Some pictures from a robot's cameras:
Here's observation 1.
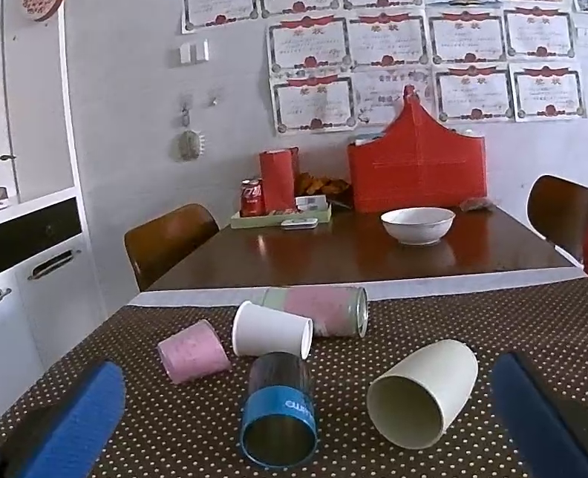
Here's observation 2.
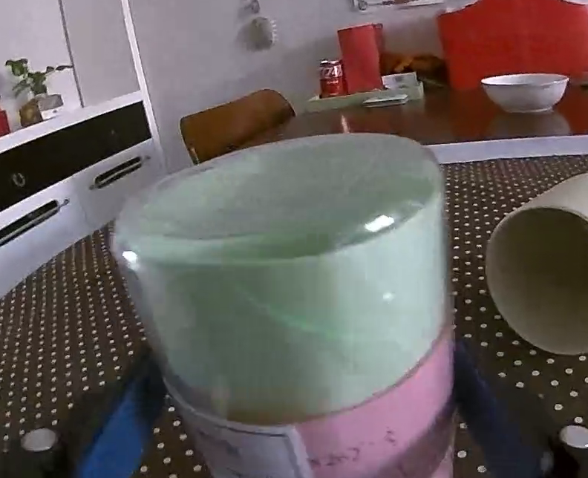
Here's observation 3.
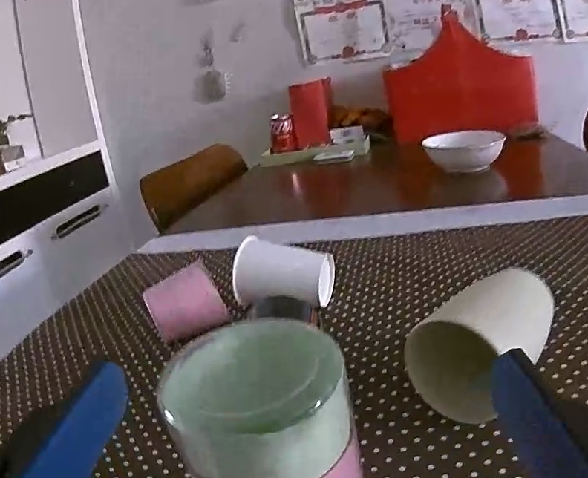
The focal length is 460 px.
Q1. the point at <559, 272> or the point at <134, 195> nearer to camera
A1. The point at <559, 272> is closer.

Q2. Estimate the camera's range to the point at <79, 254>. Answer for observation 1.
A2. It's roughly 67.2 in from the lens.

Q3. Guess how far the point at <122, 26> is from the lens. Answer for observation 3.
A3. The depth is 58.4 in.

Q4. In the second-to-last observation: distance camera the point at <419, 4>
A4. Around 47.1 in.

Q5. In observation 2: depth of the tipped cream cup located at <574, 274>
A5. Around 8.6 in.

